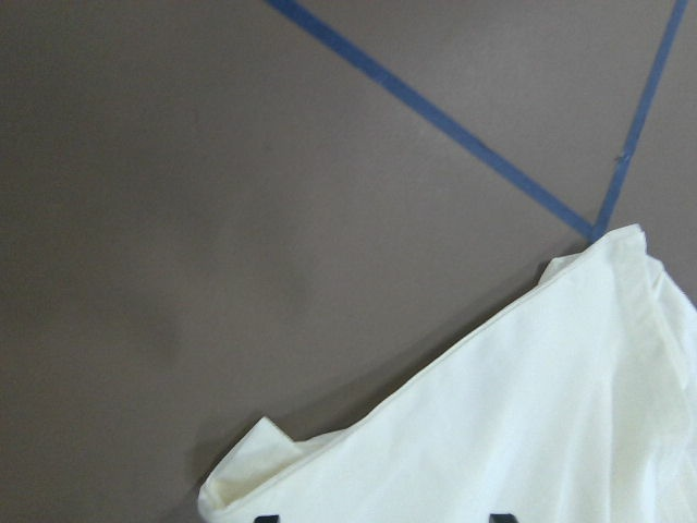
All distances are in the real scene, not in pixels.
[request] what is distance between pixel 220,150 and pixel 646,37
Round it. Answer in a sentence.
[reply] They're about 30 cm apart.
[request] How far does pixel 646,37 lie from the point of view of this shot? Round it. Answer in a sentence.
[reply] It's roughly 34 cm from the lens.
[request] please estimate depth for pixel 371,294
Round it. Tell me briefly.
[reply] About 25 cm.
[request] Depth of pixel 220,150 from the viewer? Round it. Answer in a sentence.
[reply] It's about 23 cm away.
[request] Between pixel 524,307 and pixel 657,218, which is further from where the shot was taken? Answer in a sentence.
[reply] Pixel 657,218 sits farther back.
